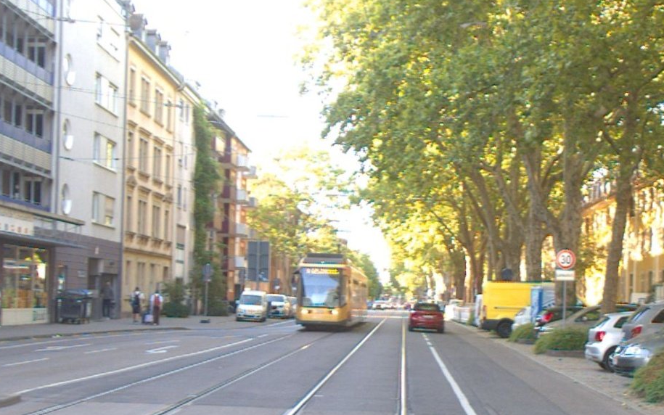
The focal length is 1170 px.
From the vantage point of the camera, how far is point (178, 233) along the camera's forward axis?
78789mm

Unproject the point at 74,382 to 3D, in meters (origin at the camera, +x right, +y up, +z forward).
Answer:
(-4.46, -2.89, 20.10)

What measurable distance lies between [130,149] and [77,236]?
39.3 feet

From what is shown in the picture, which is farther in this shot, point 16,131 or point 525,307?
point 525,307

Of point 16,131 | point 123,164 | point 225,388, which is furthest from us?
point 123,164

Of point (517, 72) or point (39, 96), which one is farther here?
point (39, 96)

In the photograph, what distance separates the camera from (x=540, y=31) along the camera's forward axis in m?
31.5

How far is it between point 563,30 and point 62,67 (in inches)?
1204

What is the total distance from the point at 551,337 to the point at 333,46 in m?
23.8

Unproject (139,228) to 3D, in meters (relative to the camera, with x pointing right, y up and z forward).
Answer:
(-11.08, -1.13, 67.50)

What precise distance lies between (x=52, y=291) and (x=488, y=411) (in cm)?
3598

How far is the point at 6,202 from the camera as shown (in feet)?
146

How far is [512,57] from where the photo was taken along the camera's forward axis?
3363 cm

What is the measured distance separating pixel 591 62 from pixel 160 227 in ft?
149

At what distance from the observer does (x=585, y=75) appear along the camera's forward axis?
109ft

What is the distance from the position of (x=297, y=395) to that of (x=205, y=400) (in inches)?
70.7

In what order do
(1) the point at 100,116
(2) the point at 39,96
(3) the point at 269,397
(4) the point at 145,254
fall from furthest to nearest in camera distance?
(4) the point at 145,254 > (1) the point at 100,116 > (2) the point at 39,96 > (3) the point at 269,397

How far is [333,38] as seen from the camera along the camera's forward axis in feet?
185

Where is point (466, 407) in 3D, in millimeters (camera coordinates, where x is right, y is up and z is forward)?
(2009, -2853, 17428)

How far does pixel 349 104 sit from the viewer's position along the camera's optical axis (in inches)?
2295

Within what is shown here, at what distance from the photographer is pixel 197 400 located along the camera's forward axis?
17.4m

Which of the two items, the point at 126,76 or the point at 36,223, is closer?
the point at 36,223

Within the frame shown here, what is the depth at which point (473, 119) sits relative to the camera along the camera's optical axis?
41063 millimetres
